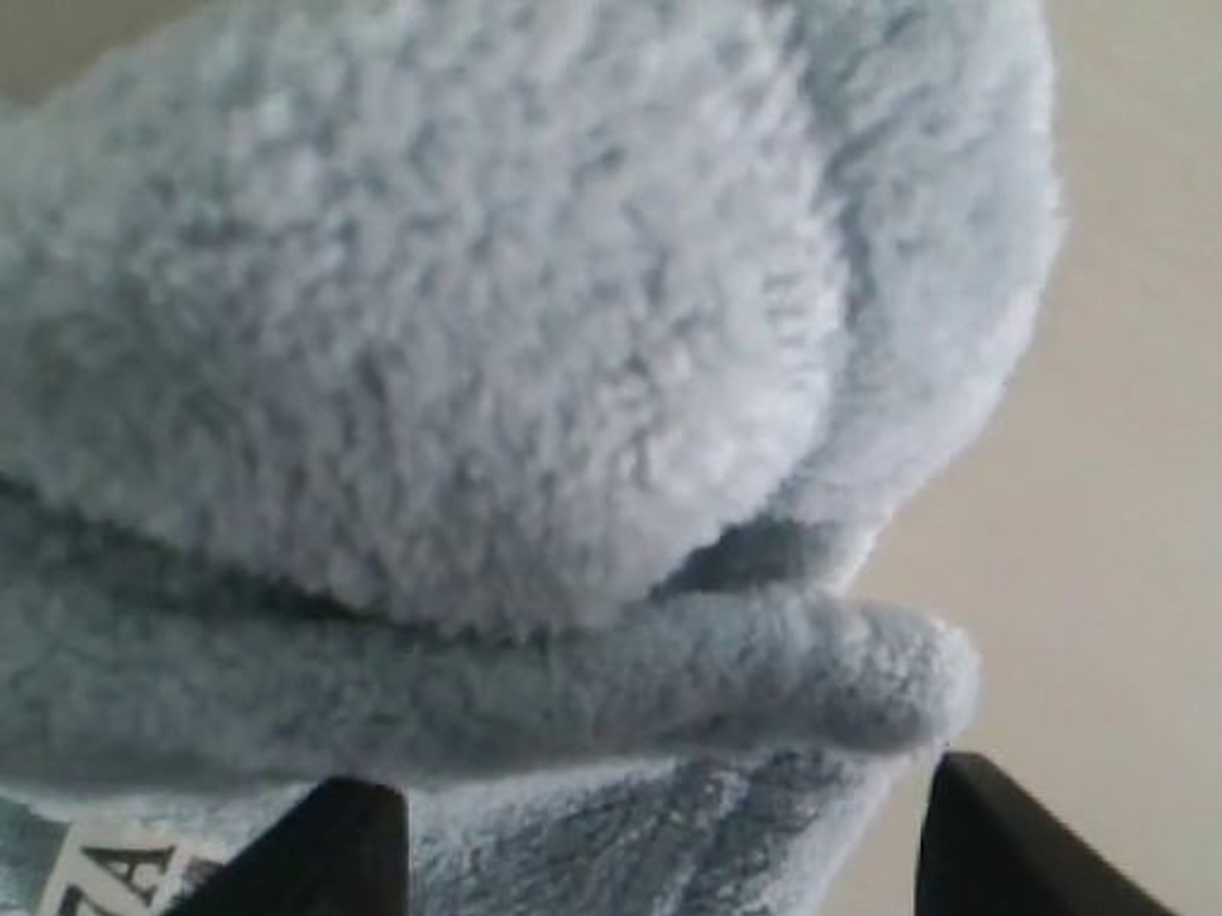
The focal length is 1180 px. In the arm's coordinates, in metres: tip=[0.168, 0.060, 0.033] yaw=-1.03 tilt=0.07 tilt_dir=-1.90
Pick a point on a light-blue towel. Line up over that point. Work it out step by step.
Light-blue towel: at (469, 359)
Where the gripper would land: (662, 703)
Error right in the image ≈ -0.016 m
Error up in the image ≈ 0.055 m
Image right, in the arm's axes = (cos(yaw), sin(yaw)) = (cos(-1.03), sin(-1.03)) = (0.515, -0.857)
Image up, in the arm's axes = (-sin(yaw), cos(yaw)) = (0.857, 0.515)
Move = error right × image right + error up × image up = -0.016 × (0.515, -0.857) + 0.055 × (0.857, 0.515) = (0.039, 0.042) m
Target = tip + move = (0.168, 0.060) + (0.039, 0.042) = (0.207, 0.102) m
Length of the move = √(0.039² + 0.042²) = 0.057 m
Lined up before the move (within 0.02 m)? 0.057 ≥ 0.02, so no
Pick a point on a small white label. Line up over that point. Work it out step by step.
Small white label: at (106, 878)
Where the gripper would land: (662, 703)
Error right in the image ≈ -0.068 m
Error up in the image ≈ -0.021 m
Image right, in the arm's axes = (cos(yaw), sin(yaw)) = (cos(-1.03), sin(-1.03)) = (0.515, -0.857)
Image up, in the arm's axes = (-sin(yaw), cos(yaw)) = (0.857, 0.515)
Move = error right × image right + error up × image up = -0.068 × (0.515, -0.857) + (-0.021) × (0.857, 0.515) = (-0.053, 0.047) m
Target = tip + move = (0.168, 0.060) + (-0.053, 0.047) = (0.115, 0.107) m
Length of the move = √((-0.053)² + 0.047²) = 0.071 m
Lined up before the move (within 0.02 m)? 0.071 ≥ 0.02, so no
